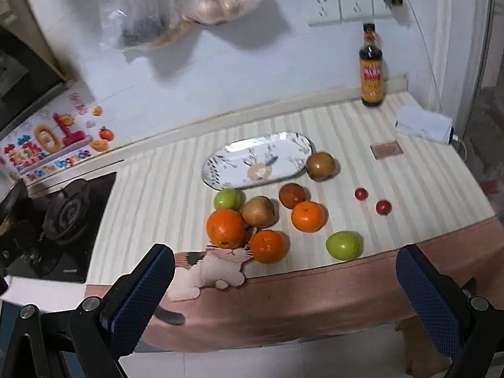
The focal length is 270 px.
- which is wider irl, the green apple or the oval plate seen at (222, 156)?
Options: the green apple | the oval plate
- the oval plate
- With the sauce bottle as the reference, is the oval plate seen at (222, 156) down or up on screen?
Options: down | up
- down
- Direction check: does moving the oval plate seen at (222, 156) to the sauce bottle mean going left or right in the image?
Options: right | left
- right
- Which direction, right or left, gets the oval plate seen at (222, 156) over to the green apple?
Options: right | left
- right
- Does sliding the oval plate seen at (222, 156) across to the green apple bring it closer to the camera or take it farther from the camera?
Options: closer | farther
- closer
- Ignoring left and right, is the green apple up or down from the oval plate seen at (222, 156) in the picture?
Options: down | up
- down
